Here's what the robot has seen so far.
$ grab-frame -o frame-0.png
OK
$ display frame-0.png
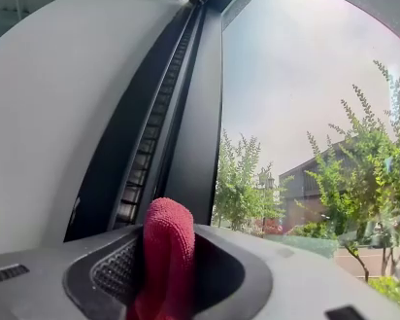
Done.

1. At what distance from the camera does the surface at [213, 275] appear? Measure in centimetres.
approx. 7.0 cm
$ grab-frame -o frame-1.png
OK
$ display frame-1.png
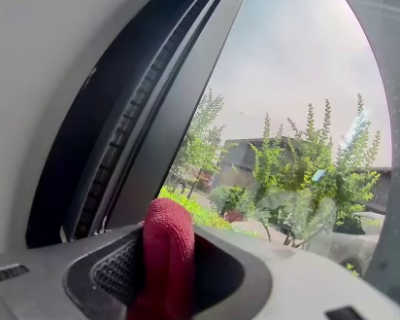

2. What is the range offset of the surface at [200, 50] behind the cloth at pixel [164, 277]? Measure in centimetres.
approx. 9.9 cm
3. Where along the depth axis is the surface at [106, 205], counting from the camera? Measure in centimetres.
approx. 11.8 cm
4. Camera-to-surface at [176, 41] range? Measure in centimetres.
approx. 13.7 cm
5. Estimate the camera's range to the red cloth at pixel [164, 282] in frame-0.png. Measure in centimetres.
approx. 7.5 cm
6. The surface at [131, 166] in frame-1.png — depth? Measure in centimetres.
approx. 13.3 cm
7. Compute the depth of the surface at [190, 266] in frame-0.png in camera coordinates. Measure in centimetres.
approx. 7.4 cm
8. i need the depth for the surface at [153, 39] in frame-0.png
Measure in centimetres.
approx. 22.1 cm
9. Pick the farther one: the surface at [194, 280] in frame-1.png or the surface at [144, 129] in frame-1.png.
the surface at [144, 129] in frame-1.png
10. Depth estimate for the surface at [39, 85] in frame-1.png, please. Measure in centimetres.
approx. 7.2 cm
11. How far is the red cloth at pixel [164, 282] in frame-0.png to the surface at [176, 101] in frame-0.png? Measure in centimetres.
approx. 16.0 cm
